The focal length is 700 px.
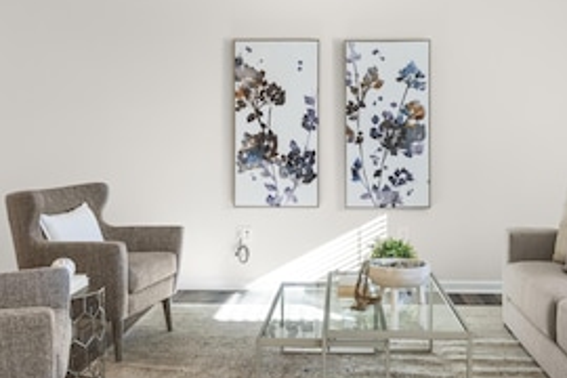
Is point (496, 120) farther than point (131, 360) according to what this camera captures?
Yes

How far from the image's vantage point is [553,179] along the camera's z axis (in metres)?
4.91

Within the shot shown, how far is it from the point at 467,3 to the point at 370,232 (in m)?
1.79

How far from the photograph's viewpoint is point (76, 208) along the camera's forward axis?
399cm

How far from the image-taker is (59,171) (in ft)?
17.1

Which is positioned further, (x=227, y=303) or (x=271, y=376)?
(x=227, y=303)

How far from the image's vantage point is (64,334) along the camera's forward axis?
251 cm

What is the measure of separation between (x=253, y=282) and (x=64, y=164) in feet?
5.28

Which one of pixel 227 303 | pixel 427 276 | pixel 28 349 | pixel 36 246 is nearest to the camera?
pixel 28 349

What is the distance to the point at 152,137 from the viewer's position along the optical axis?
5132 mm

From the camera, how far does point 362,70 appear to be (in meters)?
4.91

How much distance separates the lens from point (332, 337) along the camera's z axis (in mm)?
2613

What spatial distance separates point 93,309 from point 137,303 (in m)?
0.34

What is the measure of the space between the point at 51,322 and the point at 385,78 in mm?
3323

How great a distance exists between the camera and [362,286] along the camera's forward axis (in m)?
3.09

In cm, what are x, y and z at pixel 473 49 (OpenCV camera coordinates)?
(137, -101, 490)

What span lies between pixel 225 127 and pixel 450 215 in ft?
5.69

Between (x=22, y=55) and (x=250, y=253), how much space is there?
7.17 feet

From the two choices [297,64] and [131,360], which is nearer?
[131,360]

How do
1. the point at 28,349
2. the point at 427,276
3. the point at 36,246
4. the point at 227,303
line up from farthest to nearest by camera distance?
the point at 227,303
the point at 36,246
the point at 427,276
the point at 28,349

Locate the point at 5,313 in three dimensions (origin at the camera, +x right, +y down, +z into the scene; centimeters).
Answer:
(-81, 36, 216)

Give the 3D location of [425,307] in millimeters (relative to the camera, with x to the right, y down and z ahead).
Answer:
(611, 504, 2994)

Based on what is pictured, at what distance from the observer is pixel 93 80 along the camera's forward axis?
515cm
